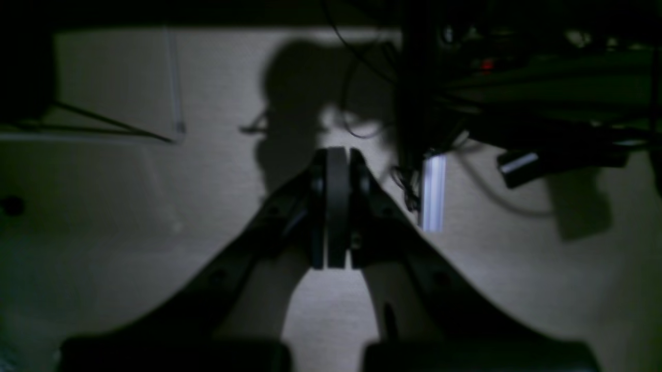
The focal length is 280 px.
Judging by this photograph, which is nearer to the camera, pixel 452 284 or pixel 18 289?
pixel 452 284

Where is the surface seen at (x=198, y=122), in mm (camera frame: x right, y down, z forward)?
(-120, -58, 244)

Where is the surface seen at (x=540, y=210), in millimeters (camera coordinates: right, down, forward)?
(184, 19, 251)

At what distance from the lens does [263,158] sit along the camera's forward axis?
0.813 ft

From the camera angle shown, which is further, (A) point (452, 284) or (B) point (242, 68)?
(B) point (242, 68)

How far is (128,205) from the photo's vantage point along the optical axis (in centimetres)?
27.1

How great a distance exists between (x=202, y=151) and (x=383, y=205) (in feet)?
0.70

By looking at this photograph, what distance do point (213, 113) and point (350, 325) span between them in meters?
0.24

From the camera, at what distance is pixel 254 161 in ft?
0.82

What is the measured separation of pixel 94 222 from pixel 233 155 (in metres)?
0.17

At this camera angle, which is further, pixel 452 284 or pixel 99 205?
pixel 99 205

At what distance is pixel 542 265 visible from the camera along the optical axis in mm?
266

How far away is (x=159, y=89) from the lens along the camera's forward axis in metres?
0.24

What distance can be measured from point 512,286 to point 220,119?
316 millimetres

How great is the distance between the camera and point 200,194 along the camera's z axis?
0.26m

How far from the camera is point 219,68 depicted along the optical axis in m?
0.23

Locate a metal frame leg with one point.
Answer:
(433, 193)

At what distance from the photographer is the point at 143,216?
27.3 cm
